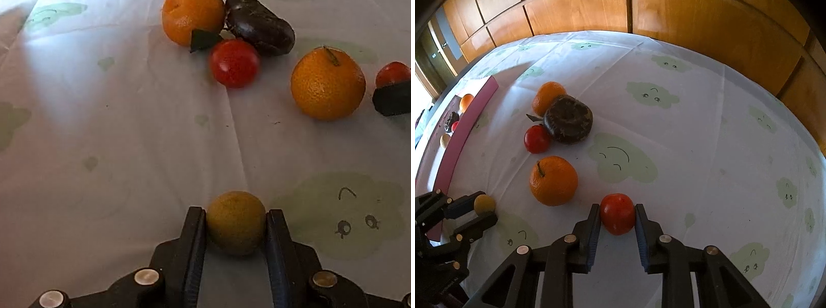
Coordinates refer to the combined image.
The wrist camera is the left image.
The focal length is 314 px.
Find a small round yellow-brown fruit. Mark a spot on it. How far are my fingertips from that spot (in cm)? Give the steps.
Where the fingertips would meet: at (233, 217), depth ≈ 13.1 cm
Small round yellow-brown fruit: at (237, 223), depth ≈ 10.7 cm
Ahead = object depth - fingertip depth = 10.7 - 13.1 = -2.4 cm
Right of the fingertips ≈ 0.2 cm
Down from the fingertips ≈ -0.4 cm
Distance = √(ahead² + right² + down²) = √((-2.4)² + 0.2² + (-0.4)²) = 2.4 cm
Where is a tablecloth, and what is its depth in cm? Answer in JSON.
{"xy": [113, 107], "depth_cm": 15.9}
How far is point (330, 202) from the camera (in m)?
0.135
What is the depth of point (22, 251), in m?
0.105
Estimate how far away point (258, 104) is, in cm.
16.9
